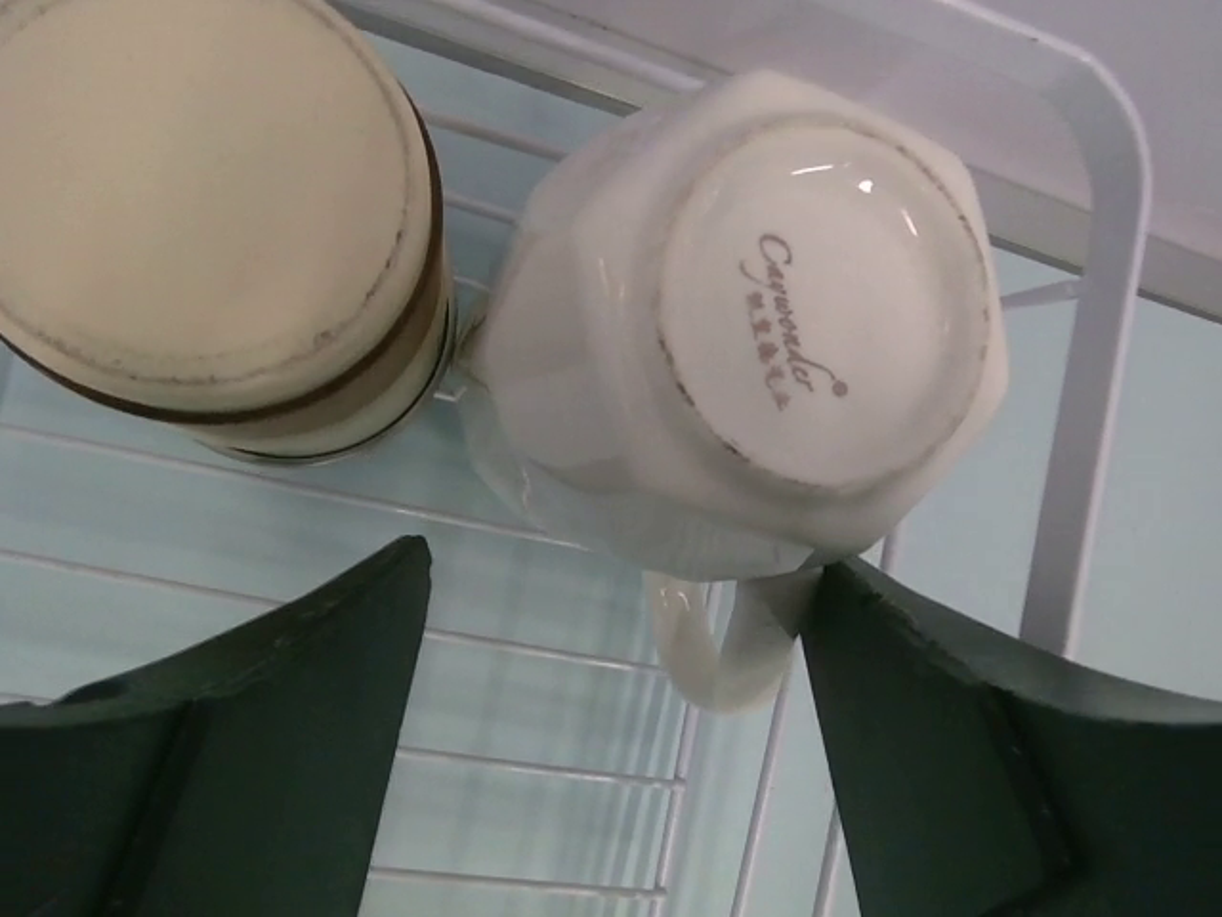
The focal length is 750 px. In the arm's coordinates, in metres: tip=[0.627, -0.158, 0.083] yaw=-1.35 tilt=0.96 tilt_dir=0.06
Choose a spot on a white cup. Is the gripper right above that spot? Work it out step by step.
White cup: pixel (736, 352)
Where the gripper would land: (608, 553)
Error right in the picture ≈ 0.000 m
Error up in the picture ≈ 0.027 m
Picture right, in the arm's axes = (cos(yaw), sin(yaw)) = (cos(-1.35), sin(-1.35)) = (0.219, -0.976)
Picture up, in the arm's axes = (-sin(yaw), cos(yaw)) = (0.976, 0.219)
Move = error right × picture right + error up × picture up = 0.000 × (0.219, -0.976) + 0.027 × (0.976, 0.219) = (0.026, 0.006) m
Target = tip + move = (0.627, -0.158) + (0.026, 0.006) = (0.653, -0.152) m
Distance to move = √(0.026² + 0.006²) = 0.027 m
Lined up (within 0.02 m)? 0.027 ≥ 0.02, so no
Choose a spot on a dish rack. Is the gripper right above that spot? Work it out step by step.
Dish rack: pixel (562, 788)
Where the gripper would land: (608, 553)
Error right in the picture ≈ 0.001 m
Error up in the picture ≈ -0.070 m
Picture right, in the arm's axes = (cos(yaw), sin(yaw)) = (cos(-1.35), sin(-1.35)) = (0.219, -0.976)
Picture up, in the arm's axes = (-sin(yaw), cos(yaw)) = (0.976, 0.219)
Move = error right × picture right + error up × picture up = 0.001 × (0.219, -0.976) + (-0.070) × (0.976, 0.219) = (-0.068, -0.016) m
Target = tip + move = (0.627, -0.158) + (-0.068, -0.016) = (0.559, -0.174) m
Distance to move = √((-0.068)² + (-0.016)²) = 0.070 m
Lined up (within 0.02 m)? 0.070 ≥ 0.02, so no
